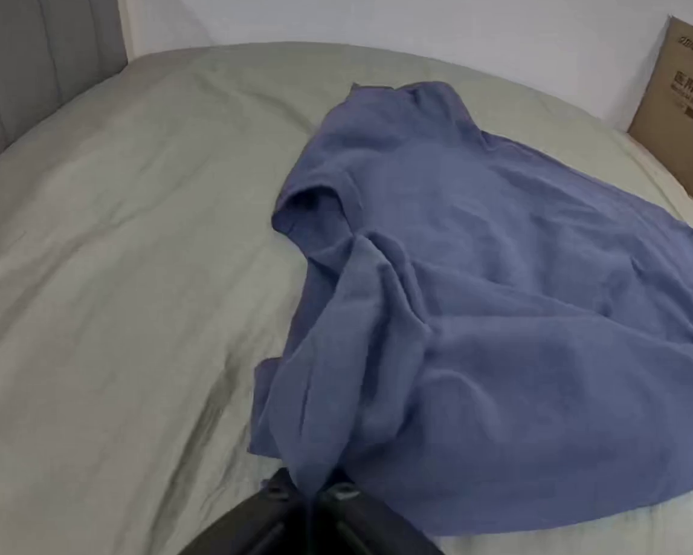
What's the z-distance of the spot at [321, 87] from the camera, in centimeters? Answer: 43.0 cm
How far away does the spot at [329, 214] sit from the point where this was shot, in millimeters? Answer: 206 mm
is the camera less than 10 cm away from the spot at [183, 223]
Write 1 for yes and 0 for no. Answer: 0
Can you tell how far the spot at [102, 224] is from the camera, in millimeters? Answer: 197 mm
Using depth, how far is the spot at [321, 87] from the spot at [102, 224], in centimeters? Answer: 34.7 cm
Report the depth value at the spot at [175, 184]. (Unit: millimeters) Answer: 236 mm
